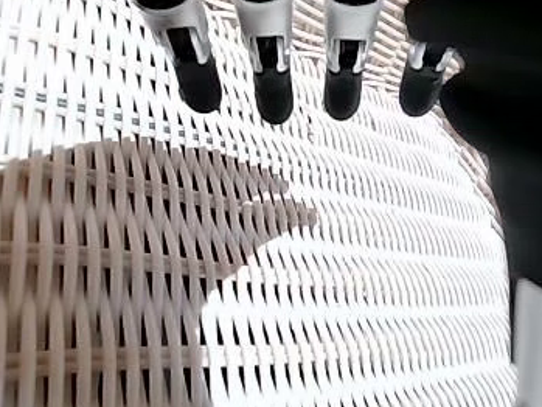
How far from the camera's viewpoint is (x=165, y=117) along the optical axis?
6.98 inches

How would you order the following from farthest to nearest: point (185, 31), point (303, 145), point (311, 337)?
point (303, 145) > point (311, 337) > point (185, 31)

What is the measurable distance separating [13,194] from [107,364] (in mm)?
49

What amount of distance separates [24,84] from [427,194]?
0.647 feet

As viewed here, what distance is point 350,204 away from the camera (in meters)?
0.219

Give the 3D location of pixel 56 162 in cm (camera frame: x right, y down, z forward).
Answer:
(-6.0, -1.1, 13.9)

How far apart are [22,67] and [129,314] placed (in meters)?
0.081

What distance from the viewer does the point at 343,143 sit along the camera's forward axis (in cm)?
24.1

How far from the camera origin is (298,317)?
0.545 feet

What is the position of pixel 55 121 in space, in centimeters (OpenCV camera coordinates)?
(-6.3, -2.3, 14.6)

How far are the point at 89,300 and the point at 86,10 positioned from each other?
109mm

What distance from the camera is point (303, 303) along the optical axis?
0.171 metres

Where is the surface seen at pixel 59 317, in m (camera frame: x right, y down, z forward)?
(-0.050, 0.027, 0.115)

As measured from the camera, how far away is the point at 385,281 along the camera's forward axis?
20.7 cm

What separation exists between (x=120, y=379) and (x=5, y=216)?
0.049m

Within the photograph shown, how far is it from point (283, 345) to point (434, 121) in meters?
0.209

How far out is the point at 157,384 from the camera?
0.119 metres

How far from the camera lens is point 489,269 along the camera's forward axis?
264mm

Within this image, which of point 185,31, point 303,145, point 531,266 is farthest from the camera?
point 303,145

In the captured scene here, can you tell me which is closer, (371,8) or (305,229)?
(371,8)

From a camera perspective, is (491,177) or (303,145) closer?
(491,177)

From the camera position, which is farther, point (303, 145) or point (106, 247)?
point (303, 145)

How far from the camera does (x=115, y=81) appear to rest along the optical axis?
171 mm
